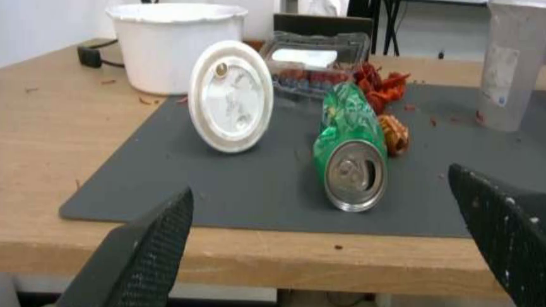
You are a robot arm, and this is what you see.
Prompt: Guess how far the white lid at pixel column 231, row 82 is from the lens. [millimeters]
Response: Approximately 322mm.

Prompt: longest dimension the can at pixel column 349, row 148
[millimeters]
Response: 133mm, roughly.

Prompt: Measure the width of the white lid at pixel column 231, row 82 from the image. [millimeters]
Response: Probably around 89mm.

